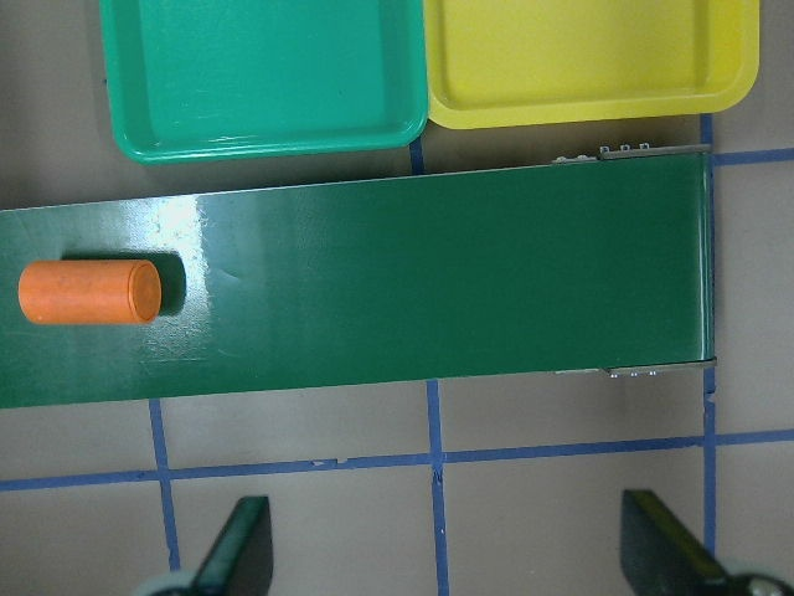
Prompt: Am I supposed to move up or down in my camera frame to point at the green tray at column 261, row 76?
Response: Up.

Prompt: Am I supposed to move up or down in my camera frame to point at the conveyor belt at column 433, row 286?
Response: Up.

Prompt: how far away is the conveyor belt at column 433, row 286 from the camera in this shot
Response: 422 mm.

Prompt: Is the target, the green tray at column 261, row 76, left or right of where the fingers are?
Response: Left.

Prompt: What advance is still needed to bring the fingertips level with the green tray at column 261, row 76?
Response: 332 mm.

